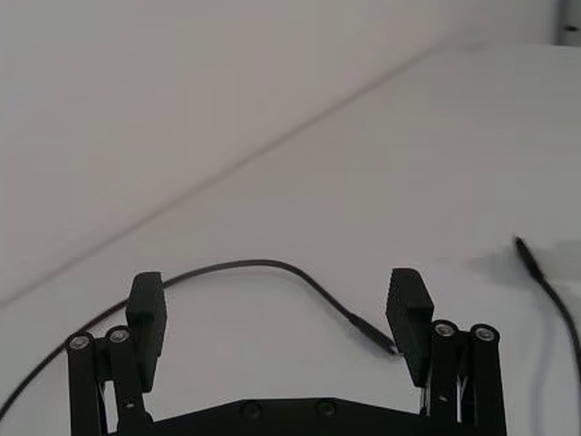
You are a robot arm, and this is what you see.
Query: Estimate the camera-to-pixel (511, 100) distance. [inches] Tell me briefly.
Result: Somewhere near 24.6 inches.
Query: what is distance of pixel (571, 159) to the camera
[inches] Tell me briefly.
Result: Looks like 19.5 inches.
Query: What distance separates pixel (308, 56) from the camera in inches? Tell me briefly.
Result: It's about 24.2 inches away.
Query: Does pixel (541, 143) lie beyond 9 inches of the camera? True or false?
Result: true
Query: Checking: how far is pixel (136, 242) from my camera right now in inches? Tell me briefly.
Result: The camera is 19.0 inches from pixel (136, 242).
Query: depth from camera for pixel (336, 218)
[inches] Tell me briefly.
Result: About 17.3 inches.
